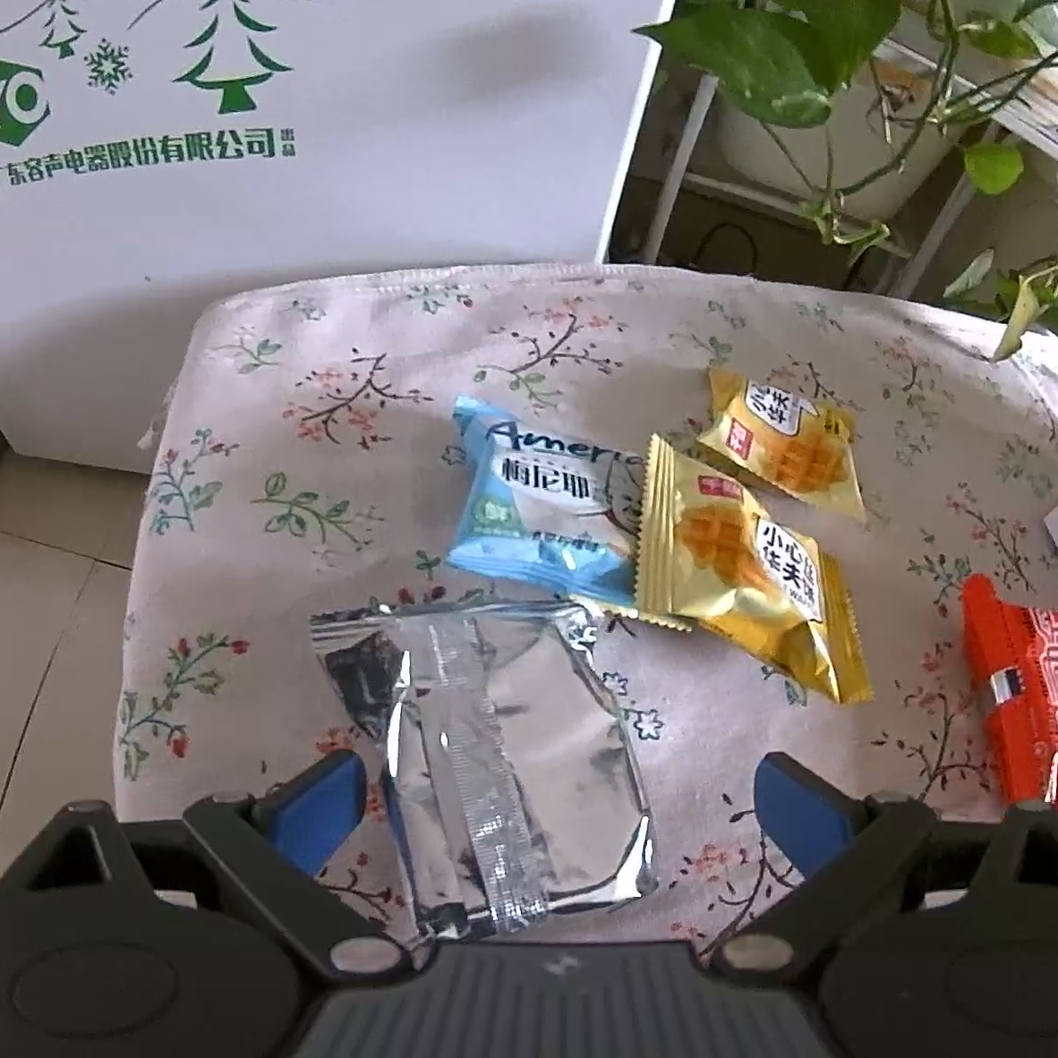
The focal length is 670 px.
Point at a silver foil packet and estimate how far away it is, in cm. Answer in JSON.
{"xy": [516, 810], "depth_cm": 14.2}
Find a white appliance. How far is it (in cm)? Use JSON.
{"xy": [89, 171], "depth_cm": 23.5}
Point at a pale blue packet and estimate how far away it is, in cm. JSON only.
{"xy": [551, 511], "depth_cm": 17.8}
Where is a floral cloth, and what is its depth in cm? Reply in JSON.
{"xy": [312, 478], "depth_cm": 21.3}
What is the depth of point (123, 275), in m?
0.303
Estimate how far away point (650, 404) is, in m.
0.258
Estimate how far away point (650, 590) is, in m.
0.171
